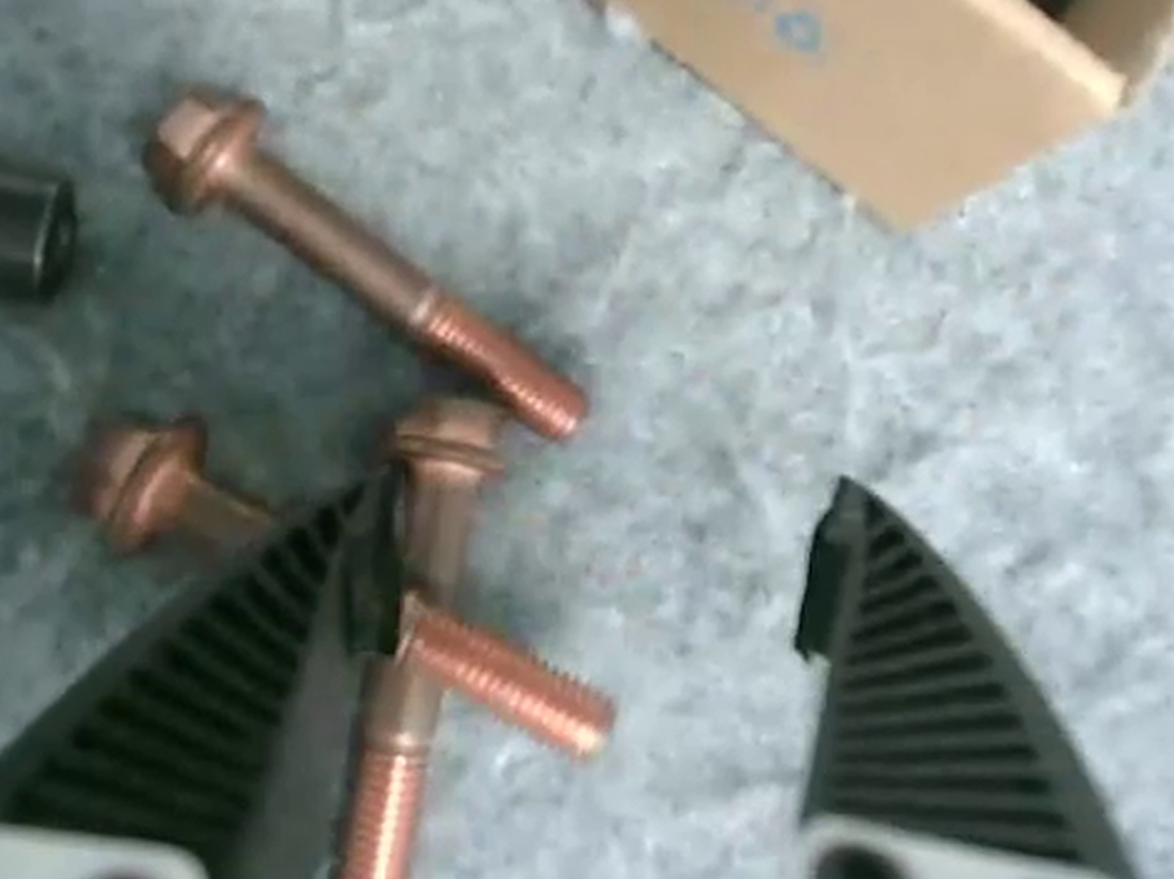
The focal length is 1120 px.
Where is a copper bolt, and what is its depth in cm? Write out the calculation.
Pixel: (206, 158)
Endpoints: (161, 123), (521, 342)
Size in the image = sqrt((521 - 161)^2 + (342 - 123)^2) = 421 px
True size: about 6.1 cm
Distance from the camera = focal length * true size / size in the image = 1120 * 6.1 / 421 = 16.2 cm
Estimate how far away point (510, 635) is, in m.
0.160
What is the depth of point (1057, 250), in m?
0.203
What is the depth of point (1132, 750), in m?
0.176
